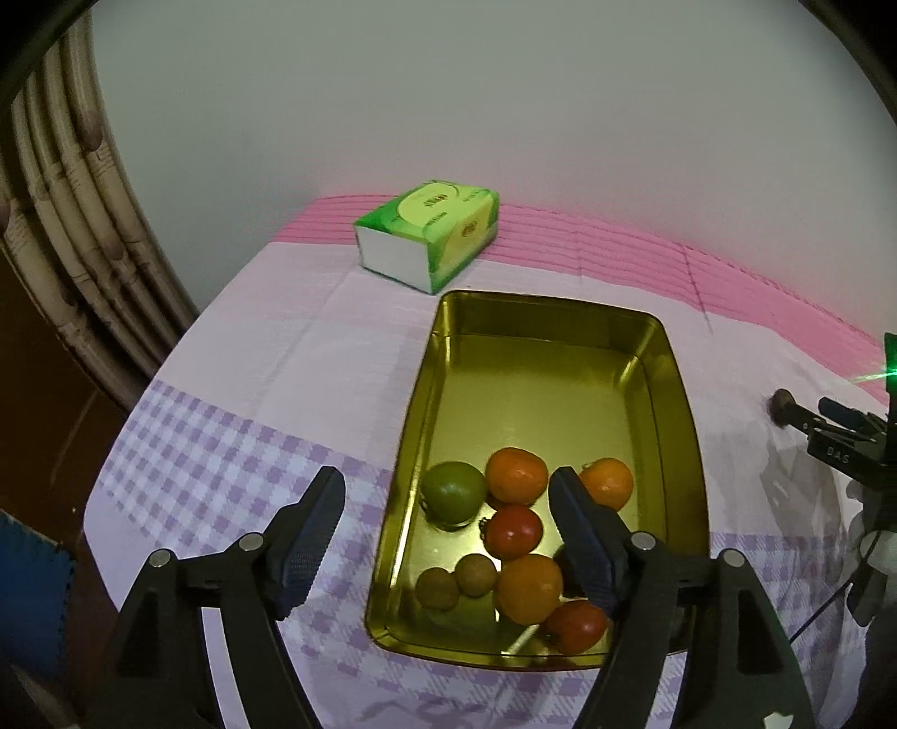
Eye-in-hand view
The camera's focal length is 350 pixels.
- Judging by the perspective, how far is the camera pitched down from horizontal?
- 51 deg
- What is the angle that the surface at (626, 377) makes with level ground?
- 1 deg
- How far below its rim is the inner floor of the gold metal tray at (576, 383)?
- 4.4 cm
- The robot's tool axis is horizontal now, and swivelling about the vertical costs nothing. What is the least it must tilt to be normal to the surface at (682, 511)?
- 3 deg
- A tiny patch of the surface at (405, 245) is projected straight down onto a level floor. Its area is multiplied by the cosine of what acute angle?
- 86 deg
